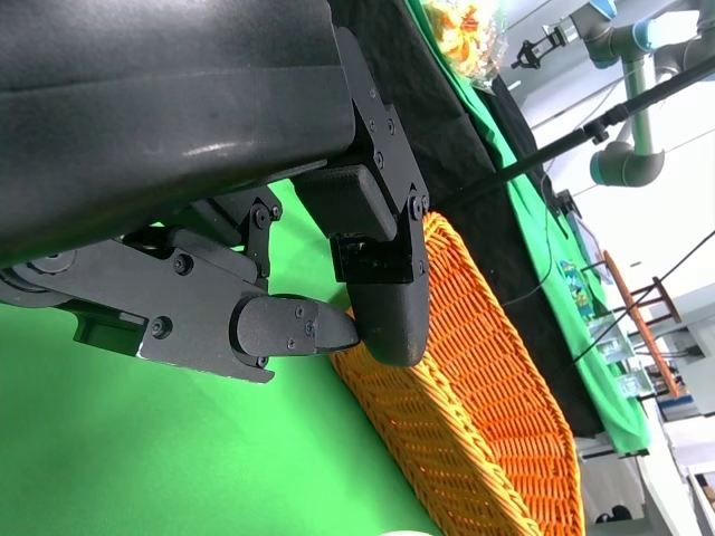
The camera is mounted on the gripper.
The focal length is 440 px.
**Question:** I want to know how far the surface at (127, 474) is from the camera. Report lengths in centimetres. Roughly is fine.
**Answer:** I'd say 19 cm.

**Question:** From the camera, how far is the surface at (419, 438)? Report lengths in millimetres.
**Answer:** It's about 313 mm away.

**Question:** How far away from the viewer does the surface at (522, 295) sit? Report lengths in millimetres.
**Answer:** I'd estimate 856 mm.

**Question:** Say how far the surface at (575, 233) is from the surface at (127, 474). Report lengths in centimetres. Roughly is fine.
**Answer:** That's roughly 144 cm.

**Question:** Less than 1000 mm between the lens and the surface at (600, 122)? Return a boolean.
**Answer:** true

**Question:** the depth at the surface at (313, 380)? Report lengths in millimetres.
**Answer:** Estimated at 306 mm.

